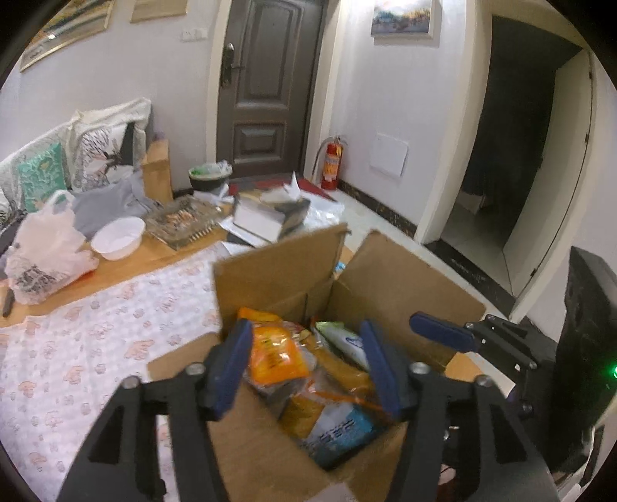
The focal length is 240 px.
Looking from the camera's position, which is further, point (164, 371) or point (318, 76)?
point (318, 76)

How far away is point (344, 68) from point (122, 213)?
2.020 meters

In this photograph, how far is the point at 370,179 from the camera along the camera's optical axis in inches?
70.77

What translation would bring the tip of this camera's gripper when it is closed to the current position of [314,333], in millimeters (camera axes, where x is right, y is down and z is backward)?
(8, 40, -110)

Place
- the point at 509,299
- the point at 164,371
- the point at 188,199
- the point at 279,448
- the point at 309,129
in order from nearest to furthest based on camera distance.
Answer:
the point at 279,448
the point at 164,371
the point at 188,199
the point at 509,299
the point at 309,129

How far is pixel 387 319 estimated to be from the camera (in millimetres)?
220

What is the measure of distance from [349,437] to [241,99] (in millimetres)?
2115

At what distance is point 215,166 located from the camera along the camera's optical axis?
1331 millimetres

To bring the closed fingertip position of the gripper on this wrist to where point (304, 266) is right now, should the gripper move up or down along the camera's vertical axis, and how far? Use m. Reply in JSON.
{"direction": "up", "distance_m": 0.030}

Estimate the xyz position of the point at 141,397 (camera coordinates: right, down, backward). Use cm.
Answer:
(-5.9, 4.8, -5.8)

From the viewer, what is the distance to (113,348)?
0.244m

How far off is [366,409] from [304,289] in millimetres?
129

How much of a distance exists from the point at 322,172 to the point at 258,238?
1816mm

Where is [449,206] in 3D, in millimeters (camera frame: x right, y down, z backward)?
(1043, -405, -1481)

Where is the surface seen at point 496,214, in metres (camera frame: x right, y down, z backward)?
(2.380, -0.588, -2.240)

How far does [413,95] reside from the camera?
3.929ft

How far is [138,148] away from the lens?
3.443 feet

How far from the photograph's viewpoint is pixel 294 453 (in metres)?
0.117

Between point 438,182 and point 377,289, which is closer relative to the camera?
point 377,289

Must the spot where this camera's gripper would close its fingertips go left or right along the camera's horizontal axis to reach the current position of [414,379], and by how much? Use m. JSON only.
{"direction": "right", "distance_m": 0.036}

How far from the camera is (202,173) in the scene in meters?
1.288

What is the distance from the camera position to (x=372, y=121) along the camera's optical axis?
5.157 feet

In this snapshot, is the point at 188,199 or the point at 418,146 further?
the point at 418,146

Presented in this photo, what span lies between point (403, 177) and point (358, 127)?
615 mm

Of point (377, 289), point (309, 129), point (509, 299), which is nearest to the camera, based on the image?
point (377, 289)

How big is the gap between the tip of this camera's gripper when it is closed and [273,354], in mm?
36

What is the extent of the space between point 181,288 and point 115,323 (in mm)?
136
